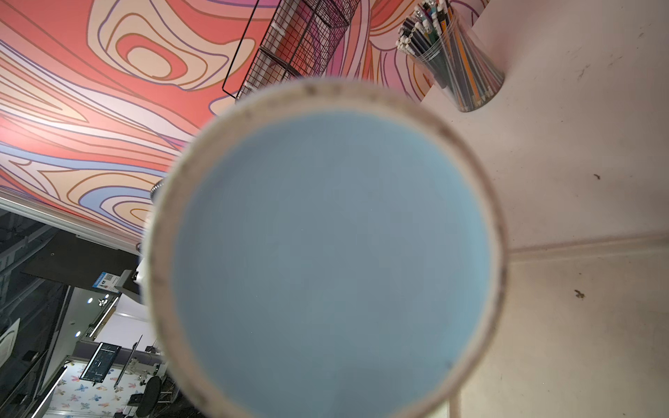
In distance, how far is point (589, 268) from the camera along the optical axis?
231mm

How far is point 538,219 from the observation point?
0.931 feet

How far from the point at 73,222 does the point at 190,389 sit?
0.781m

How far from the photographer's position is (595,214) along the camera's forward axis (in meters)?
0.245

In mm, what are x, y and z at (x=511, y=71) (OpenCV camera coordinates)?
(331, -221, 405)

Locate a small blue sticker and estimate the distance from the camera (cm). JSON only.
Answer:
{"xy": [105, 281], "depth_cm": 69.1}

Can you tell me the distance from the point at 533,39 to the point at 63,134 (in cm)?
96.5

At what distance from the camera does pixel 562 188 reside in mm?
277

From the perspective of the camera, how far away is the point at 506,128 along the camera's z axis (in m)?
0.370

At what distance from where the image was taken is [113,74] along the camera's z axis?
509mm

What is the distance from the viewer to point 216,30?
0.510m

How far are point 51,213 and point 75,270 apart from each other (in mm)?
171

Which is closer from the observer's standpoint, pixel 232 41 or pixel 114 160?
pixel 232 41

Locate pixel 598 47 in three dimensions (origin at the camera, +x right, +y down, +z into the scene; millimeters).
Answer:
(364, -197, 307)

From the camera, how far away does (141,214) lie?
0.654 metres

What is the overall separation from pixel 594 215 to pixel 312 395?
1.128ft

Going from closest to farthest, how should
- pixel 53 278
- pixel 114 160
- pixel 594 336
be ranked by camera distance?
pixel 594 336 < pixel 114 160 < pixel 53 278

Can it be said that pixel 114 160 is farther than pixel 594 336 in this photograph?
Yes
